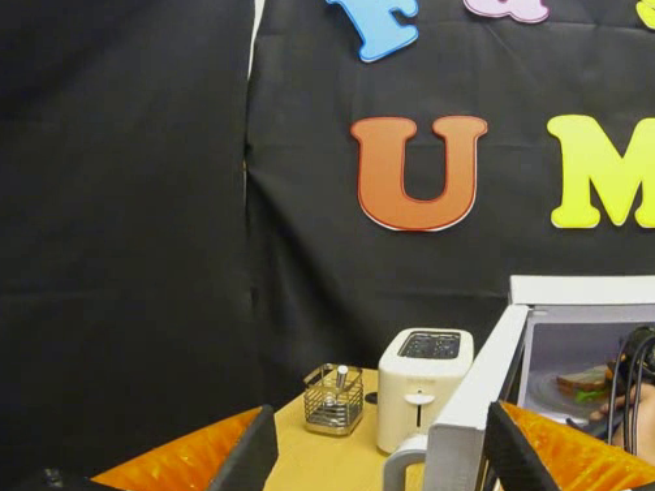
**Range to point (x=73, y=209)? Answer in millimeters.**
That's 640 mm.

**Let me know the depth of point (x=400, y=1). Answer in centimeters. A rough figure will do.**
Depth: 91 cm.

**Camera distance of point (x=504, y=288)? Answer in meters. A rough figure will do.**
0.84 m, roughly.

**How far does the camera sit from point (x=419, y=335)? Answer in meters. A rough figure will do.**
About 0.58 m from the camera.

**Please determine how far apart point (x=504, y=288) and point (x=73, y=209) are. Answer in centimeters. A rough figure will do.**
Looks like 88 cm.

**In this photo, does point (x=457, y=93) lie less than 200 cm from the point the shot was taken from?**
Yes.

